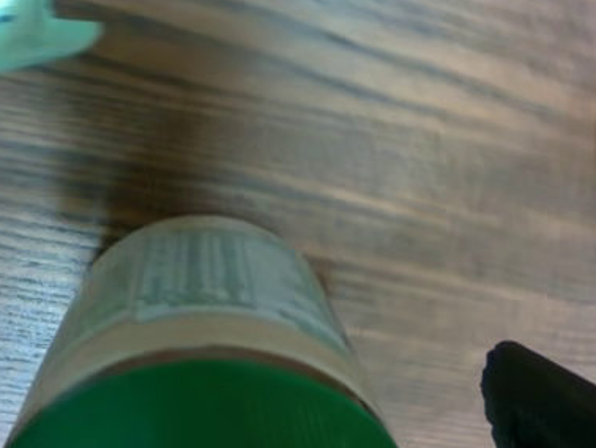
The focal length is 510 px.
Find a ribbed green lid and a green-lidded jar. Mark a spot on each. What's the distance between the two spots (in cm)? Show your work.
Ribbed green lid: at (197, 410), depth ≈ 6.4 cm
Green-lidded jar: at (201, 369), depth ≈ 6.8 cm
Offset across the image ≈ 0.4 cm
Depth offset = 6.8 - 6.4 = 0.4 cm
Straight-line distance = √(offset across the image² + depth offset²) = √(0.4² + 0.4²) = 0.6 cm
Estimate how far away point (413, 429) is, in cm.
15.4
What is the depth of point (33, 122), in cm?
12.0
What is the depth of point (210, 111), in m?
0.123
